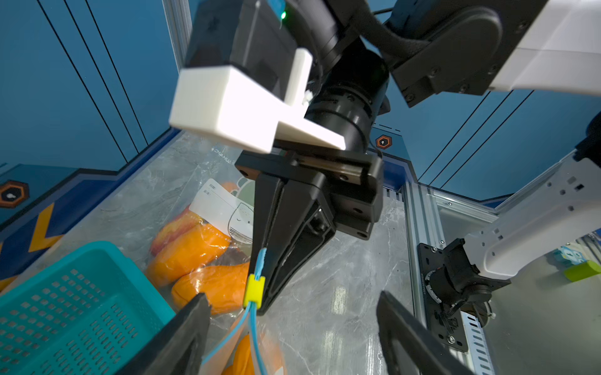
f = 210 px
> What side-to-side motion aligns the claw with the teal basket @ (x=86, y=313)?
left: 33.6 centimeters
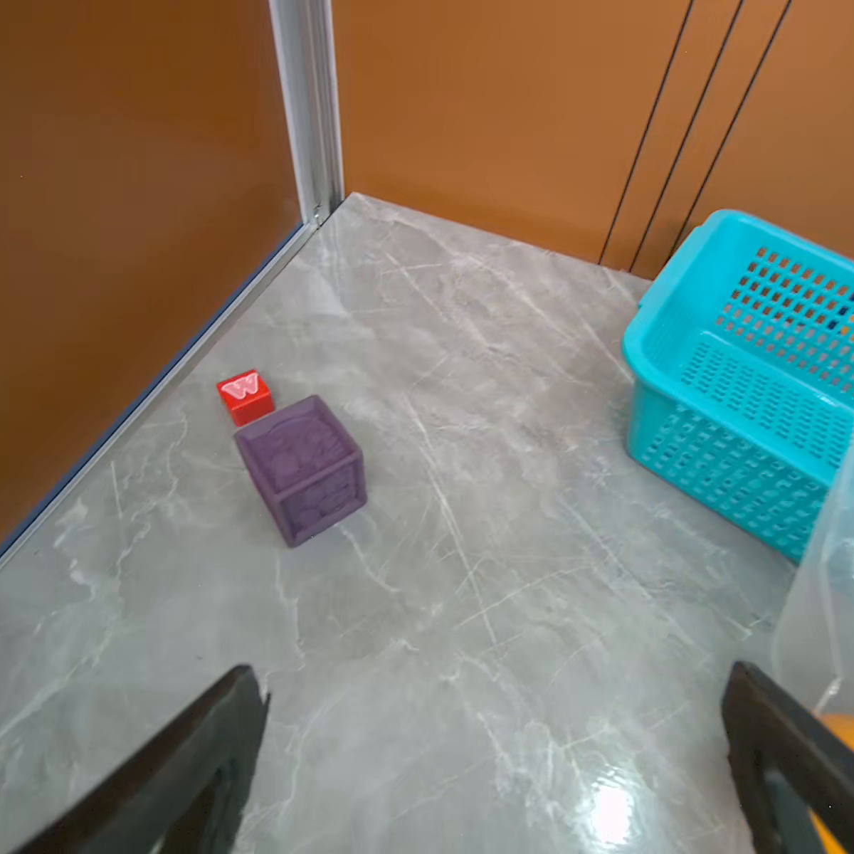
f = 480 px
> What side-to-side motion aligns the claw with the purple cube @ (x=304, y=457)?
left: 11.1 centimeters
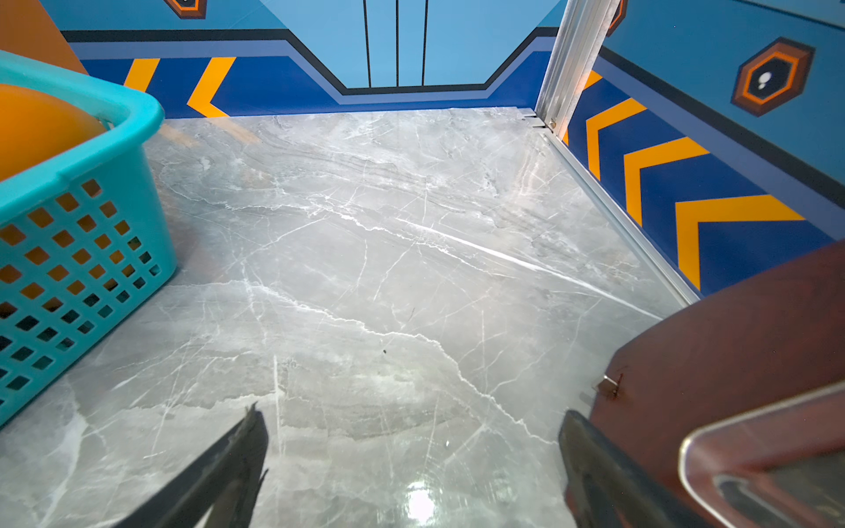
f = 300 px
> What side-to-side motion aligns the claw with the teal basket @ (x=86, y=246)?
left: 16.5 centimeters
